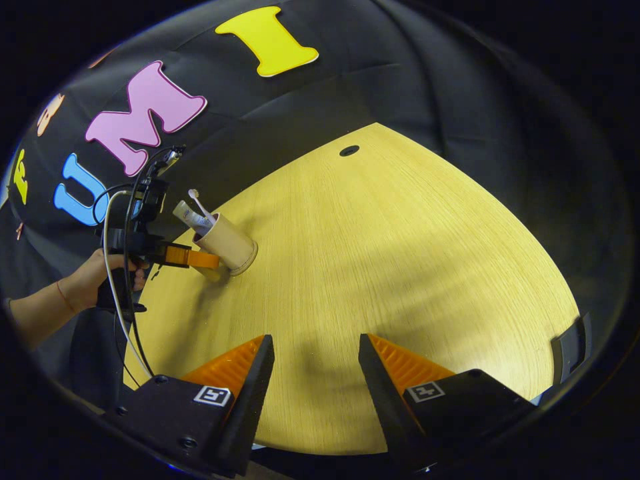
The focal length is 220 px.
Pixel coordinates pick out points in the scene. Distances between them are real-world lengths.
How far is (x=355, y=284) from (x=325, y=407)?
16.5 centimetres

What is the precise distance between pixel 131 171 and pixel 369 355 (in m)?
0.77

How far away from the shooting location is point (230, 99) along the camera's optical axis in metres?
0.41

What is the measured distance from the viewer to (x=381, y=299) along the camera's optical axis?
0.22 m

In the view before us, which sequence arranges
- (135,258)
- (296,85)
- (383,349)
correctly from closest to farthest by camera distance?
(383,349), (135,258), (296,85)

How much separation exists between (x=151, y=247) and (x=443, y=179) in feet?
1.49

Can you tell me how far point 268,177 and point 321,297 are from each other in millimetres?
509

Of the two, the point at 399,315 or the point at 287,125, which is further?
the point at 287,125

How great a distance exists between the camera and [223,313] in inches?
12.97

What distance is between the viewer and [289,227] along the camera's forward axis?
39.9cm

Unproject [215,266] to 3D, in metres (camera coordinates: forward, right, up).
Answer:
(0.351, -0.187, -0.053)

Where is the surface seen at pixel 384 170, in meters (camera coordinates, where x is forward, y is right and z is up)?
(0.370, 0.121, 0.147)

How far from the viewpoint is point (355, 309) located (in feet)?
0.74

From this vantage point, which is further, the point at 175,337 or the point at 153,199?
the point at 175,337

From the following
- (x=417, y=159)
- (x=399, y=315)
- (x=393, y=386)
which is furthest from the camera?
(x=417, y=159)

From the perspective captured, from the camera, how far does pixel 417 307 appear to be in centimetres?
19.1

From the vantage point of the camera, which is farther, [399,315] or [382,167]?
[382,167]

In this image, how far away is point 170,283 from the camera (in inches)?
21.53

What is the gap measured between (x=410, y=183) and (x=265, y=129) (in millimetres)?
437

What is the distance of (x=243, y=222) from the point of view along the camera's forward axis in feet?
1.70

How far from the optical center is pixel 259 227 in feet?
1.52

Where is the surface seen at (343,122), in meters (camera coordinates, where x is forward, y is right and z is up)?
(0.546, 0.076, 0.396)

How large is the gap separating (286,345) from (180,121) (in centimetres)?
64.0
